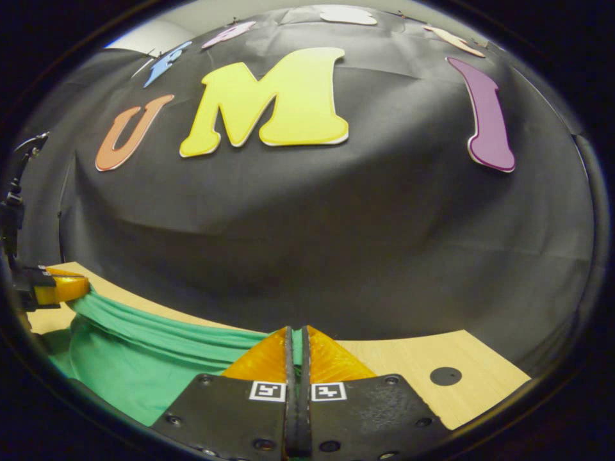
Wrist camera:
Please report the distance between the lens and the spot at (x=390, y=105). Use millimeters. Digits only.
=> 251
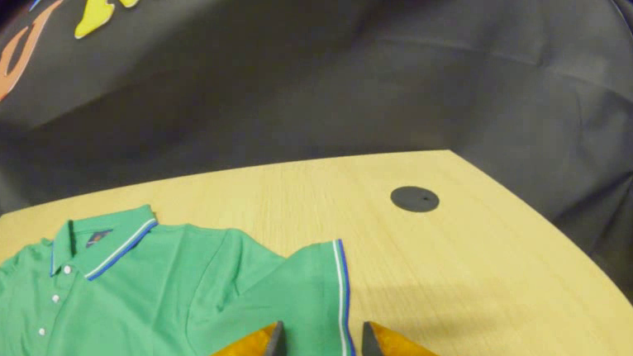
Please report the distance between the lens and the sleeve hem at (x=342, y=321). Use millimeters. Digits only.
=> 136
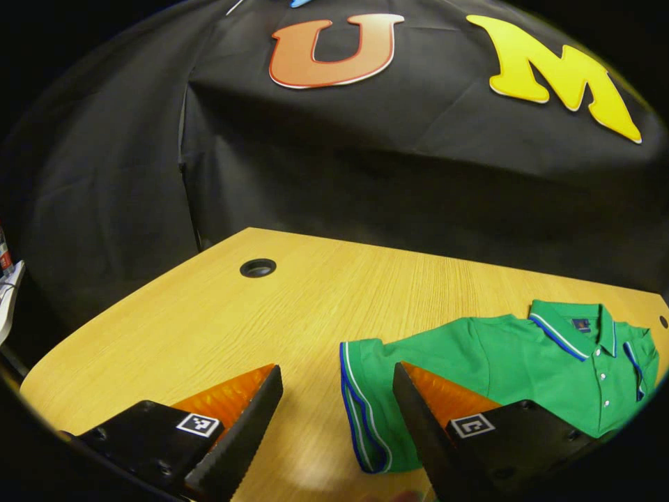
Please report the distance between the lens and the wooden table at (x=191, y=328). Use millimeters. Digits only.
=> 199
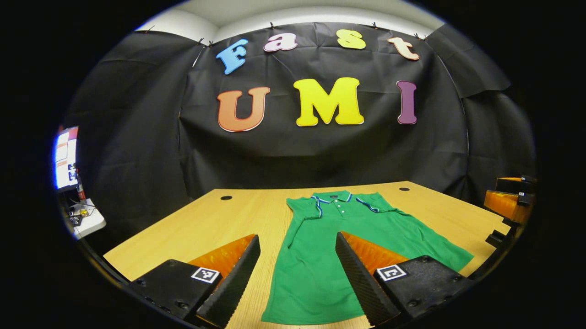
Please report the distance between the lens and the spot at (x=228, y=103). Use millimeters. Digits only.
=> 703
